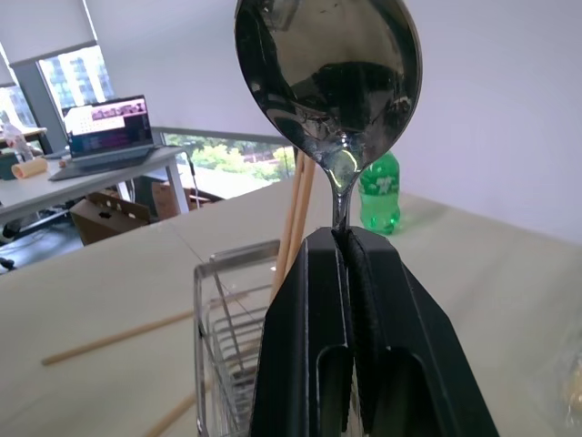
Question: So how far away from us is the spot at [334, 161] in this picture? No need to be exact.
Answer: About 11 centimeters

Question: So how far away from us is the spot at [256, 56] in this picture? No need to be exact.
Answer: About 11 centimeters

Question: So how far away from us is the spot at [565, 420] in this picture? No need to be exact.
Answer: About 26 centimeters

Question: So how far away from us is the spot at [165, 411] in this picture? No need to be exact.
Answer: About 31 centimeters

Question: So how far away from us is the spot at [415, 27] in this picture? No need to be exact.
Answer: About 10 centimeters

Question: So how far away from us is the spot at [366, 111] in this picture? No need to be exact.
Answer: About 10 centimeters

